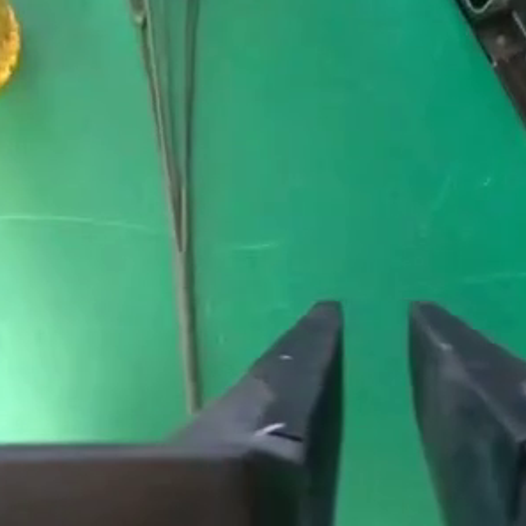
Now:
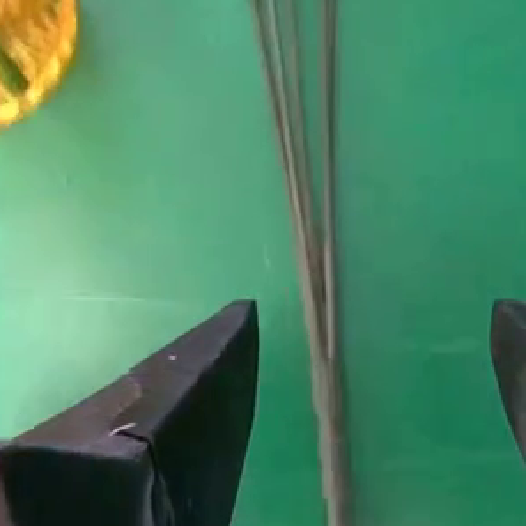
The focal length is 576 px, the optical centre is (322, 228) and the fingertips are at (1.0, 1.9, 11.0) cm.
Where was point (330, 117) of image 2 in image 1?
[188, 111]
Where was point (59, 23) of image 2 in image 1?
[10, 45]
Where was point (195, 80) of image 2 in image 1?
[100, 85]
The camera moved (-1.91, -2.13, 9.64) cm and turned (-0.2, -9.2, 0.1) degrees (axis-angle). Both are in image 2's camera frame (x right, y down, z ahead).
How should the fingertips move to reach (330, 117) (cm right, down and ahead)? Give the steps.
In image 1: (188, 111)
Lens distortion: small
Without the rotation = (188, 111) rotated by (0.2, 9.2, -0.1) degrees = (283, 112)
Shift in x = 283 − 330 = -47 px
Pixels from centre = 283 − 322 = -39 px
Depth = (focal length × move right − pixels from centre × move ahead) / shift = (576 × (-1.91) − (-39) × 9.64) / (-47) = (-1100.16 − (-375.96)) / (-47) = -724.2 / (-47) = 15.4 cm
Right of the camera = (x − centre x) × depth / focal length = (330 − 322) × 15.4 / 576 = 0.2 cm
Down from the camera = (y − centre y) × depth / focal length = (117 − 228) × 15.4 / 576 = -3.0 cm
From the fingertips = (right, down, depth) − fingertips = (0.2, -3.0, 15.4) − (1.0, 1.9, 11.0) = (-0.8, -4.9, 4.4) cm
If I closed now, would that point be between the fingertips? no
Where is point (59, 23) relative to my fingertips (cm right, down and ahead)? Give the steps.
In image 1: (10, 45)
Lens distortion: small
Without the rotation = (10, 45) rotated by (0.2, 9.2, -0.1) degrees = (120, 56)
Shift in x = 120 − 59 = 61 px
Pixels from centre = 120 − 322 = -202 px
Depth = (focal length × move right − pixels from centre × move ahead) / shift = (576 × (-1.91) − (-202) × 9.64) / 61 = (-1100.16 − (-1947.28)) / 61 = 847.12 / 61 = 13.9 cm
Right of the camera = (x − centre x) × depth / focal length = (59 − 322) × 13.9 / 576 = -6.3 cm
Down from the camera = (y − centre y) × depth / focal length = (23 − 228) × 13.9 / 576 = -4.9 cm
From the fingertips = (right, down, depth) − fingertips = (-6.3, -4.9, 13.9) − (1.0, 1.9, 11.0) = (-7.3, -6.8, 2.9) cm
If I closed now, would that point be between the fingertips? no
